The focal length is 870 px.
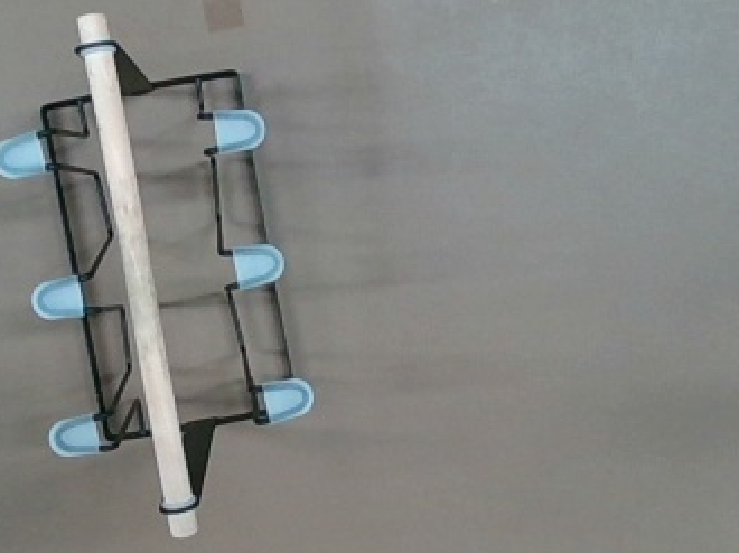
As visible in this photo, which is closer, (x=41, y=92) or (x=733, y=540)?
(x=41, y=92)

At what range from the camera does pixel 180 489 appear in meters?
0.41

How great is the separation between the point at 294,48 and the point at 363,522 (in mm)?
324

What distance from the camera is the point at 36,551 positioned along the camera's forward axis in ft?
1.88

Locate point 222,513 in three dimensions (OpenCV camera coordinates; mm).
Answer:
(-102, 164, 589)

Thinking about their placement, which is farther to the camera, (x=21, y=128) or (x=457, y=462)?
(x=457, y=462)

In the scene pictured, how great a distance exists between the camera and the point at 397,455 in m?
0.60

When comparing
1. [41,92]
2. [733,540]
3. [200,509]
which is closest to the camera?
[41,92]

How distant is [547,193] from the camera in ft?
1.96

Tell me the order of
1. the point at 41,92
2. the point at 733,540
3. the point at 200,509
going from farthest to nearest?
the point at 733,540 → the point at 200,509 → the point at 41,92

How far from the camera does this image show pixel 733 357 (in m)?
0.62

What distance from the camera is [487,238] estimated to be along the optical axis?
0.59 m

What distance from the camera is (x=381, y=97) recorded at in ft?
1.89

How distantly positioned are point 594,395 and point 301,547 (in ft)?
0.74

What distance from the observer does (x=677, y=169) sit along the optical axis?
0.60m

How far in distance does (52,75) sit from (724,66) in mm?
438

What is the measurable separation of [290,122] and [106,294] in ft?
0.55

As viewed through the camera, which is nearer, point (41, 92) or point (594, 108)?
point (41, 92)

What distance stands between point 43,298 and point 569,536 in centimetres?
40.1

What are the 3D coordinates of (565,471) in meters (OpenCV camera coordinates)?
(0.132, 0.134, 0.617)

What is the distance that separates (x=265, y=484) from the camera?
591 mm

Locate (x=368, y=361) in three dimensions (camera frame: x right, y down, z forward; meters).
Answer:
(-0.002, 0.058, 0.592)

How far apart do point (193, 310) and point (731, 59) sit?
38.8 centimetres
